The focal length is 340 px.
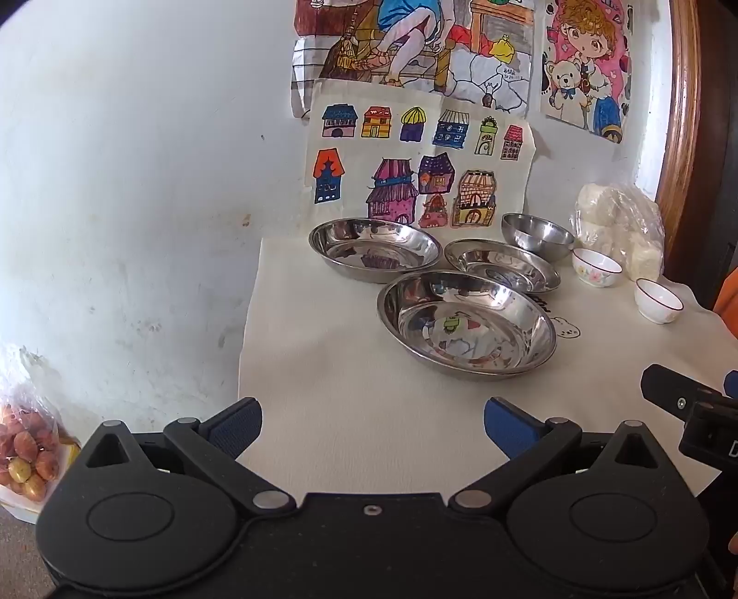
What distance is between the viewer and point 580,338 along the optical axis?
1.099 feet

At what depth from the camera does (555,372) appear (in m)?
0.286

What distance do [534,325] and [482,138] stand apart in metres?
0.343

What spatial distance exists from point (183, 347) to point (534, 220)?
0.661 metres

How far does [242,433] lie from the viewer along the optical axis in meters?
0.111

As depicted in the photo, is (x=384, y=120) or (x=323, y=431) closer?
(x=323, y=431)

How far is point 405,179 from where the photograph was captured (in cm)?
49.6

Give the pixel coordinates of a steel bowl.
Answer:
[538, 235]

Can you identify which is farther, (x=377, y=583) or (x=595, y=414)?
(x=595, y=414)

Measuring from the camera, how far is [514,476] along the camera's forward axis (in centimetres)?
6.5

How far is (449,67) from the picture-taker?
40.7 cm

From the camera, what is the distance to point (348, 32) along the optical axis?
13.78 inches

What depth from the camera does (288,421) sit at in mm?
223

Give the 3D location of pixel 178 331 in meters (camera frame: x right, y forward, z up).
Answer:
(-0.343, 0.542, -0.025)

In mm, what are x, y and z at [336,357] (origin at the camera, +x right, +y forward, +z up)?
(-30, 281, -33)

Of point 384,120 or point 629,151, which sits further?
point 629,151

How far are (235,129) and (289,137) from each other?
79 mm

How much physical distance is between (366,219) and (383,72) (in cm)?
22.1
